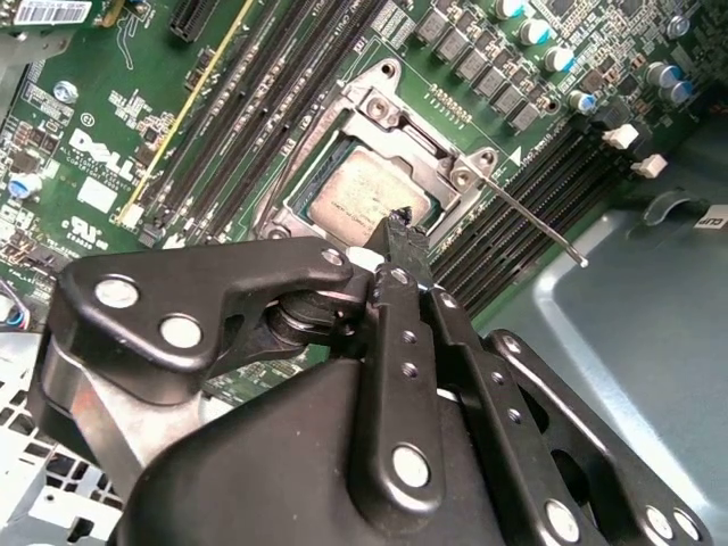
Estimate depth: the cover located at (415,127).
Answer:
17.8 cm
In terms of distance to the camera, which is greater: the spot at pixel (262,402) or the cpu located at (361,192)?
Answer:
the cpu located at (361,192)
Estimate the extra distance from the camera to the spot at pixel (676,229) compared with the spot at pixel (345,460).
Answer:
11.2 cm
